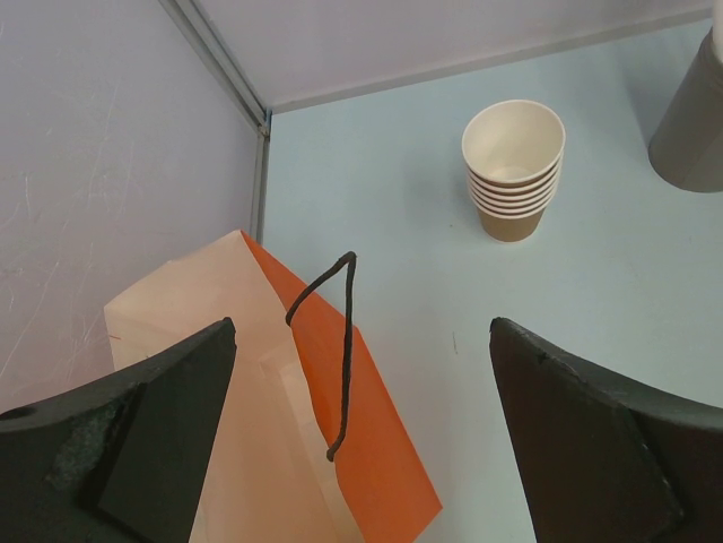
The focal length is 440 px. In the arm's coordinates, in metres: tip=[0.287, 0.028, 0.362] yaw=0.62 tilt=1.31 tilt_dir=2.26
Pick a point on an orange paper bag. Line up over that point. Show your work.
Orange paper bag: at (272, 487)
Where the gripper would land: (455, 424)
Gap right in the image ~ -0.152 m
Gap up in the image ~ -0.056 m
Image right, in the arm's axes = (cos(yaw), sin(yaw)) = (cos(0.62), sin(0.62)) = (0.814, 0.581)
Image up, in the arm's axes = (-sin(yaw), cos(yaw)) = (-0.581, 0.814)
Move = gap right * image right + gap up * image up = -0.152 * (0.814, 0.581) + (-0.056) * (-0.581, 0.814) = (-0.091, -0.134) m
Goal = tip + move = (0.287, 0.028) + (-0.091, -0.134) = (0.196, -0.106) m
Distance to move = sqrt((-0.091)**2 + (-0.134)**2) = 0.162 m
Lined up to begin with (within 0.02 m)? 0.162 >= 0.02, so no
